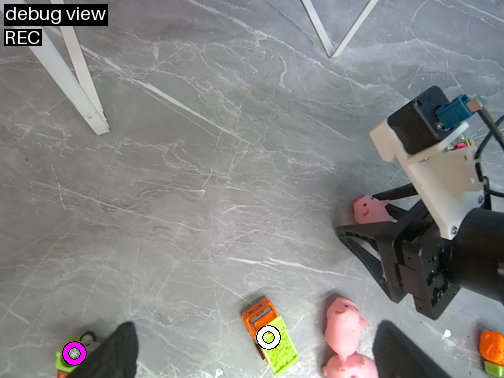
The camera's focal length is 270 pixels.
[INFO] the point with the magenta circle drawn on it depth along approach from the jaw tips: 61 mm
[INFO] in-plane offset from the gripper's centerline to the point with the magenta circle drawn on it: left: 131 mm, down: 100 mm
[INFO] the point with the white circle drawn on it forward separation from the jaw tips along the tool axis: 83 mm
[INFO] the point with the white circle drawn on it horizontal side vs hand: right
